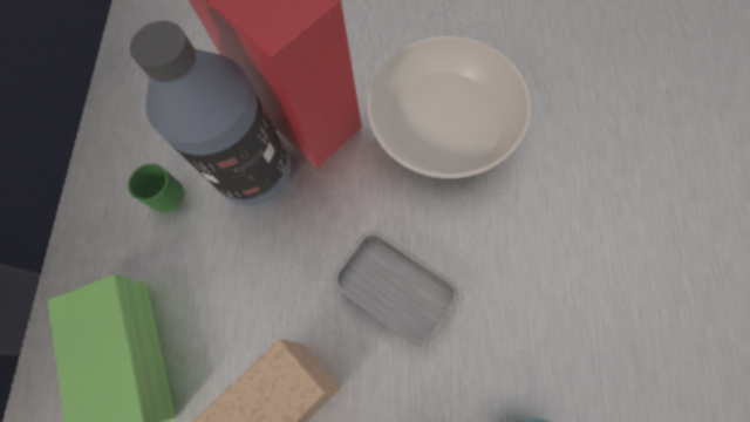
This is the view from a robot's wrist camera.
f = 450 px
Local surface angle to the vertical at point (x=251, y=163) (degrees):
0 degrees
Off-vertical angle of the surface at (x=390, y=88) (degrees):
35 degrees
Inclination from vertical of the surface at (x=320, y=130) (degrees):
0 degrees
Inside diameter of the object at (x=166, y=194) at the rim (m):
0.030 m
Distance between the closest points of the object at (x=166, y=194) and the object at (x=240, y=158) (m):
0.028 m
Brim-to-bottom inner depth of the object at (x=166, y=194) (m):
0.027 m
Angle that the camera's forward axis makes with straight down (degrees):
19 degrees
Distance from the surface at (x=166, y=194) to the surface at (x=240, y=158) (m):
0.096 m
